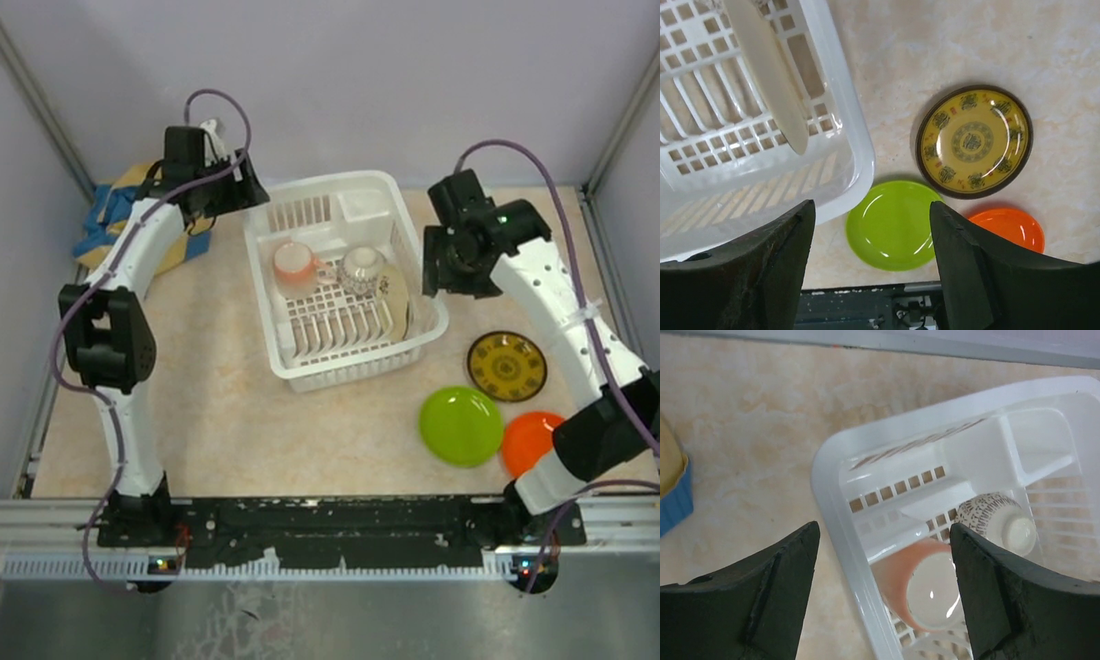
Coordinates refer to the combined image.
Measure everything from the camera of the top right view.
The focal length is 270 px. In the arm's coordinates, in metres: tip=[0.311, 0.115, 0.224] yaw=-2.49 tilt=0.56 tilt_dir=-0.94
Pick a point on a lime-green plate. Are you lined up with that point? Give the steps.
Lime-green plate: at (894, 223)
Going straight down, the gripper lands at: (872, 166)
Offset right in the image ≈ 0.032 m
Offset up in the image ≈ -0.136 m
Image right, in the arm's axes = (cos(yaw), sin(yaw)) = (cos(-2.49), sin(-2.49)) = (-0.795, -0.606)
Image up, in the arm's axes = (-sin(yaw), cos(yaw)) = (0.606, -0.795)
Move = offset right × image right + offset up × image up = 0.032 × (-0.795, -0.606) + (-0.136) × (0.606, -0.795) = (-0.108, 0.089) m
Goal = tip + move = (0.311, 0.115) + (-0.108, 0.089) = (0.203, 0.204) m
Length of the move = √((-0.108)² + 0.089²) = 0.140 m
Lined up (within 0.02 m)? 0.140 ≥ 0.02, so no
